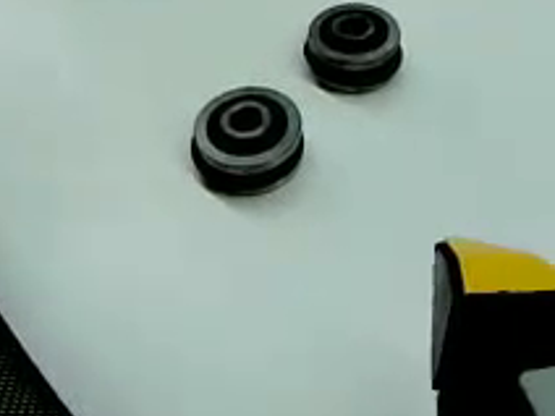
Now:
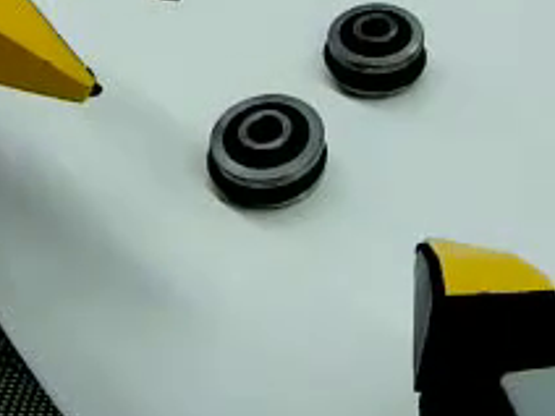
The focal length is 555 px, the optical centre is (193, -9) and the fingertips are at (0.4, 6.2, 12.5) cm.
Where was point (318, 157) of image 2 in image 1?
[296, 147]
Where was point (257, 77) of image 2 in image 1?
[239, 69]
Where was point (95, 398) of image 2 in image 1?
[91, 384]
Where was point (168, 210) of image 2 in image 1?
[153, 195]
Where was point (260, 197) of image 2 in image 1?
[241, 183]
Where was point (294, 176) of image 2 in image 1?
[273, 164]
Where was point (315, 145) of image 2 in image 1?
[293, 135]
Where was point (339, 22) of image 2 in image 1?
[318, 20]
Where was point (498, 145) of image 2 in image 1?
[472, 141]
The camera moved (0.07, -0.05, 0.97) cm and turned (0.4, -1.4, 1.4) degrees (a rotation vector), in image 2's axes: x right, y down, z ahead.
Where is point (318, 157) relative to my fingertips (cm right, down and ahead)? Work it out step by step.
In image 1: (296, 147)
Lens distortion: small
Corrected for the turn = (296, 147) rotated by (-0.4, 1.4, -1.4) degrees = (314, 149)
Disparity in y = 149 - 157 = -8 px, too small to triangulate
Depth ≈ 18.5 cm
Right of the camera ≈ 4.4 cm
Down from the camera ≈ 5.8 cm
Offset = (right, down, depth) - fingertips = (4.4, 5.8, 18.5) - (0.4, 6.2, 12.5) = (4.0, -0.4, 6.0) cm
Between the fingers? no
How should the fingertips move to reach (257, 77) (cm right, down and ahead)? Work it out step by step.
In image 1: (239, 69)
Lens distortion: small
Corrected for the turn = (239, 69) rotated by (-0.4, 1.4, -1.4) degrees = (255, 72)
Disparity in y = 72 - 77 = -5 px, too small to triangulate
Depth ≈ 25.1 cm
Right of the camera = (x - centre x) * depth / focal length = (257 - 193) * 25.1 / 555 = 2.9 cm
Down from the camera = (y - centre y) * depth / focal length = (77 - (-9)) * 25.1 / 555 = 3.9 cm
Offset = (right, down, depth) - fingertips = (2.9, 3.9, 25.1) - (0.4, 6.2, 12.5) = (2.5, -2.3, 12.6) cm
Between the fingers? no
